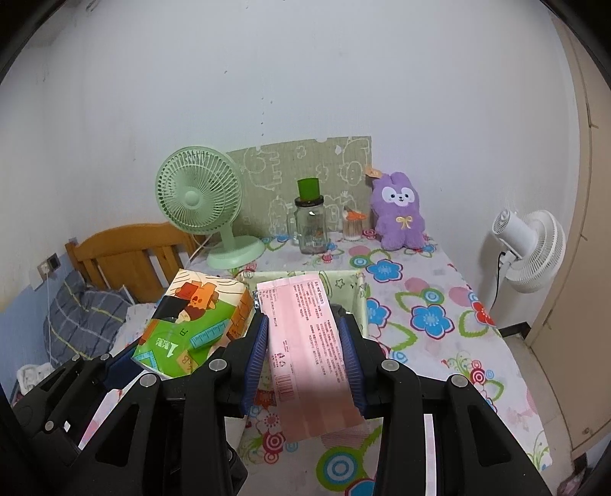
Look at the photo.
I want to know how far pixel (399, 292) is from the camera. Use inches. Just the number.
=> 16.8
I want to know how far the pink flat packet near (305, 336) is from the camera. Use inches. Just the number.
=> 4.5
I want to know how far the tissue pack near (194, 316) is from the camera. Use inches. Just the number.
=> 4.6
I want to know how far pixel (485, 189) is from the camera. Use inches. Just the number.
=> 23.4
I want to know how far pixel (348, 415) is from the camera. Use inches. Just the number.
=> 3.5
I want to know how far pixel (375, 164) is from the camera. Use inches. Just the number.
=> 24.0
